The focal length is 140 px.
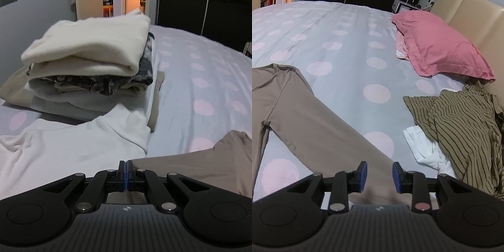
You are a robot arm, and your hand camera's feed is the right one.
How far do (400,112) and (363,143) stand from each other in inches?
5.27

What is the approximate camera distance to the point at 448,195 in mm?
61

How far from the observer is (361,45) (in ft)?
1.650

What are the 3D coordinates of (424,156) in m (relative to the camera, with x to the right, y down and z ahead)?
(0.098, 0.064, 0.289)

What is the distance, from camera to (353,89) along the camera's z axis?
35.1cm

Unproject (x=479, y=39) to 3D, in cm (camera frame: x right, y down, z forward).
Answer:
(60.5, -52.9, 59.2)

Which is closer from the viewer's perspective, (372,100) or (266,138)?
(266,138)

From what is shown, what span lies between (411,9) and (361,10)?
690 mm

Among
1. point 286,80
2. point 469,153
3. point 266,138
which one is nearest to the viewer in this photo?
point 266,138

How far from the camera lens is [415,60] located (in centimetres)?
52.0

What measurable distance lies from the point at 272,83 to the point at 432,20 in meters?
0.855

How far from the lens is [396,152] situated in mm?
287

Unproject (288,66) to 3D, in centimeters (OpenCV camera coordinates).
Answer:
(-24.0, -16.0, 31.1)

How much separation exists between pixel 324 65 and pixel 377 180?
13.25 inches

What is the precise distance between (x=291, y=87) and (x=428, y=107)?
1.201ft

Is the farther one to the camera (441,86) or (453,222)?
(441,86)

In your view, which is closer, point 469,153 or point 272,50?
point 469,153

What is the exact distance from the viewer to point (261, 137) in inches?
8.22

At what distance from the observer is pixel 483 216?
0.130 ft

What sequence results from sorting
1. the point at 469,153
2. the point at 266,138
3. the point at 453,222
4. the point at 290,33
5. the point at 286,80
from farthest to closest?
the point at 290,33 → the point at 286,80 → the point at 469,153 → the point at 266,138 → the point at 453,222

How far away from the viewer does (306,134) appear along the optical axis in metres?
0.250

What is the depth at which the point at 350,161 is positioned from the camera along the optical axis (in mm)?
246

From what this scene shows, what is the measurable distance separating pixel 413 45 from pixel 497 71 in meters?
0.449
